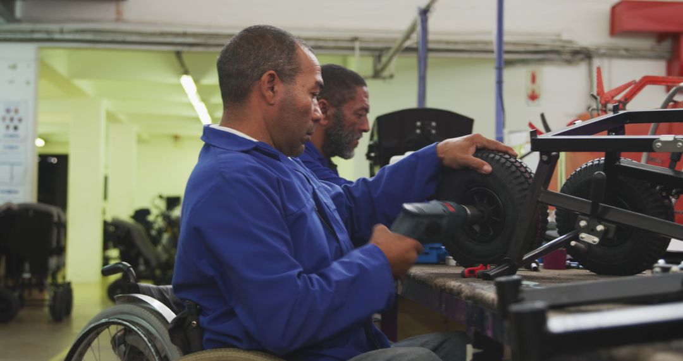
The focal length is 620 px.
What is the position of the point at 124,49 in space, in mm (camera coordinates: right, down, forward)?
(-2025, -1223, 5734)

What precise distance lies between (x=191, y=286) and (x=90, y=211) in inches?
324

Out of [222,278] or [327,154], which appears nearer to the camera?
[222,278]

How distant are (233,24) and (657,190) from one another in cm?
519

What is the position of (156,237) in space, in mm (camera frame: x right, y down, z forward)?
(-2997, 917, 9969)

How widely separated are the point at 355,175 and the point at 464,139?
4825 mm

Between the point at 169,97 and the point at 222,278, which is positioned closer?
the point at 222,278

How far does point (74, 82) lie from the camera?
325 inches

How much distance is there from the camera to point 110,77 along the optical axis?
7.76m

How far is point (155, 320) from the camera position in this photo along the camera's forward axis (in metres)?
1.39

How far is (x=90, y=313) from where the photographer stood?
5.79 m

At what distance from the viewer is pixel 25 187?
228 inches

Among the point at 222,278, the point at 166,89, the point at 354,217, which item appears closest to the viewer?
the point at 222,278

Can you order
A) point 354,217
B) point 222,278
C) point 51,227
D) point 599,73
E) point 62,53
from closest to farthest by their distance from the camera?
point 222,278
point 354,217
point 599,73
point 51,227
point 62,53

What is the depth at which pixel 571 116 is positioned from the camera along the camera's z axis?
239 inches

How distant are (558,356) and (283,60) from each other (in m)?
0.92

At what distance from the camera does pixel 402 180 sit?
1483mm

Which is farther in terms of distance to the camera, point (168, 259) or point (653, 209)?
point (168, 259)

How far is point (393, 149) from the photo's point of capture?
322 cm

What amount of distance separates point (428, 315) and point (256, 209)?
1203 mm

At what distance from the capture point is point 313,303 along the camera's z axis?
3.30 feet

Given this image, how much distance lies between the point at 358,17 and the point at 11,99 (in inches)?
133

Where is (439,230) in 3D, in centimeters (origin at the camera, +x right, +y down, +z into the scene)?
(17, 9, 108)
